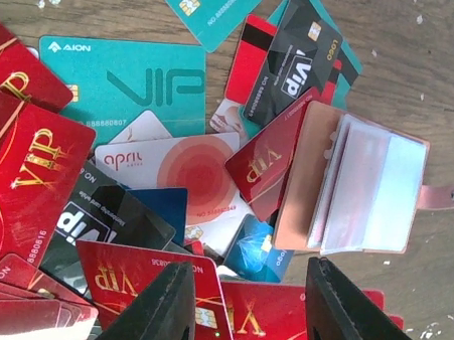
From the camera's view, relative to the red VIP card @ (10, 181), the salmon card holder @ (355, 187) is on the right.
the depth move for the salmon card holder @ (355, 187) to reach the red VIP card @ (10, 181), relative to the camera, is closer
